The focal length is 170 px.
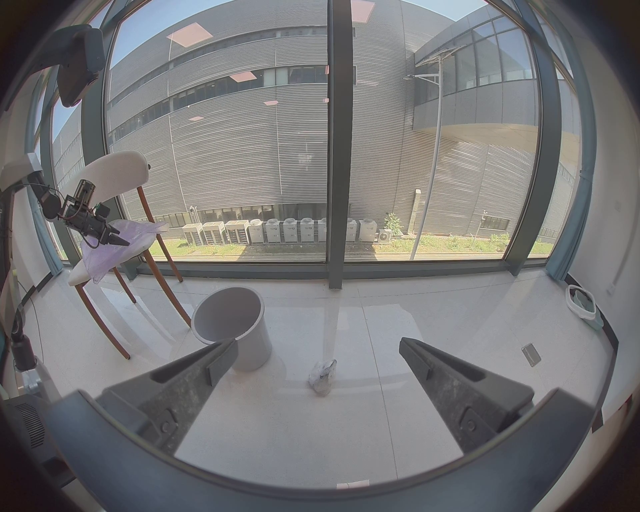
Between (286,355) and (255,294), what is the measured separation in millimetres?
261

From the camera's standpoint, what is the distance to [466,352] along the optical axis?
20.54 inches

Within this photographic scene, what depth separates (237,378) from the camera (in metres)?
0.49

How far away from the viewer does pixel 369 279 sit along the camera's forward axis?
3.088 ft

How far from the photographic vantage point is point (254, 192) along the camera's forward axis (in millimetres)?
794

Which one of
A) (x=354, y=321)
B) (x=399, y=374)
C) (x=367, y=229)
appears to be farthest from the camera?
(x=367, y=229)

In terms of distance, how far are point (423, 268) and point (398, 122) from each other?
79.8 cm

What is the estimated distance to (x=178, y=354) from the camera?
0.52 m

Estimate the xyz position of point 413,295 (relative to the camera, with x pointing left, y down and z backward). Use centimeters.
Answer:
(-48.7, 20.2, -82.4)

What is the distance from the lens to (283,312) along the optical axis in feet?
2.46

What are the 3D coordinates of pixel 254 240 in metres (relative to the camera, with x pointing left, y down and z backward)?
(0.362, -0.090, -0.930)

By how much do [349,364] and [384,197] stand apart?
0.76m

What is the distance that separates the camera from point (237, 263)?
3.205 feet

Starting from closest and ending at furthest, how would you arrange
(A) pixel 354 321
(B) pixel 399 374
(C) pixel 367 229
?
(B) pixel 399 374 < (A) pixel 354 321 < (C) pixel 367 229

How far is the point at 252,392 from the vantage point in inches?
17.90

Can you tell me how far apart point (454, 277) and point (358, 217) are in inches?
29.29

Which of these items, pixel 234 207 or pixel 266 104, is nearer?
pixel 266 104

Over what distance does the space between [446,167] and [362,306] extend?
0.84 m

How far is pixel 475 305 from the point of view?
2.382ft

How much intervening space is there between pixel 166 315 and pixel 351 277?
3.286 ft

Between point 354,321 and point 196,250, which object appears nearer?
point 354,321

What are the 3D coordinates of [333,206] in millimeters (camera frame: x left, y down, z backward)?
(-52, -194, -651)

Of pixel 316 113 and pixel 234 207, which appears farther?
pixel 234 207
